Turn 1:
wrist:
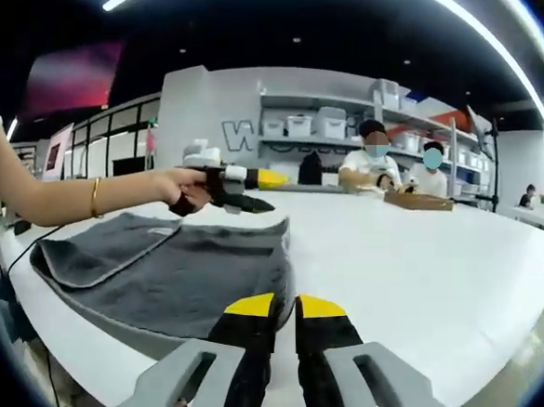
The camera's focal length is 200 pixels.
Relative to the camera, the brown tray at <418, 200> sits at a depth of 697 mm.
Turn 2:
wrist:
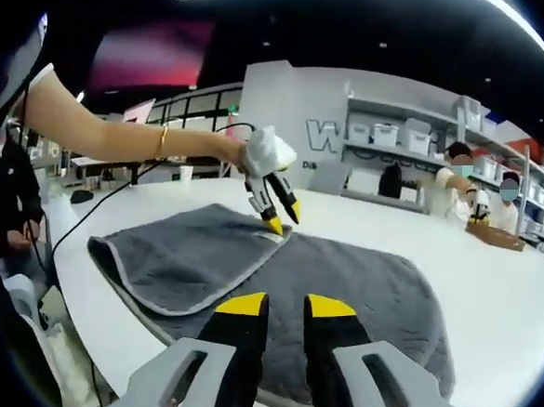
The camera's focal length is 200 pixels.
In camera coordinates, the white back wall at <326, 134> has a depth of 2607 mm.
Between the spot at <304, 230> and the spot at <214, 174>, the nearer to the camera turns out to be the spot at <304, 230>.
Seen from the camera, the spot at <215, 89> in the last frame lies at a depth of 3638 mm.
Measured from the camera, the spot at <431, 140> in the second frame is 1995 mm away.
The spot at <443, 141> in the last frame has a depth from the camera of 1888 mm.
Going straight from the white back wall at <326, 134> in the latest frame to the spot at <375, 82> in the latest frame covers 1168 mm.
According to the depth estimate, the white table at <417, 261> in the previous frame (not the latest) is 248 mm from the camera.
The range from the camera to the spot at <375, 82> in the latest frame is 2210 mm.
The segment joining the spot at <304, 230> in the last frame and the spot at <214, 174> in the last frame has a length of 2726 mm.
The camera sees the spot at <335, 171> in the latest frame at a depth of 1896 mm.
